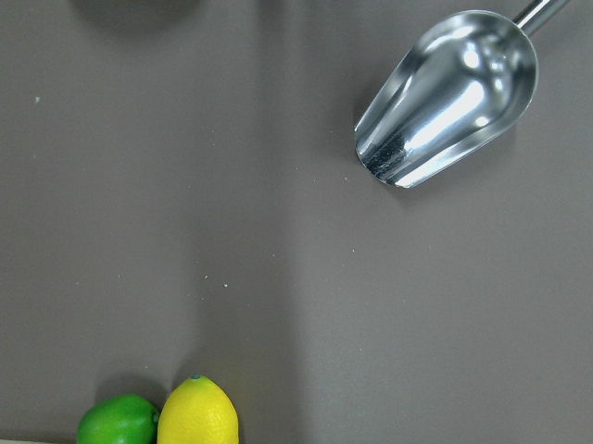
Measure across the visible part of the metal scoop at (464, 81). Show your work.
Real size ≈ 9.8 cm
Endpoints: (420, 37), (510, 127)
Size in pixels = sqrt((510 - 420)^2 + (127 - 37)^2) = 127 px
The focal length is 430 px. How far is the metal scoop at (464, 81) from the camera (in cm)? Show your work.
Distance = focal length * real size / size in pixels = 430 * 9.8 / 127 = 33.2 cm
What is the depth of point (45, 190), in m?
0.398
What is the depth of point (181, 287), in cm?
38.8
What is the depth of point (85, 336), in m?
0.398
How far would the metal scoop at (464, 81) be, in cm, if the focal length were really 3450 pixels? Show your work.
Distance = focal length * real size / size in pixels = 3450 * 9.8 / 127 = 266.2 cm
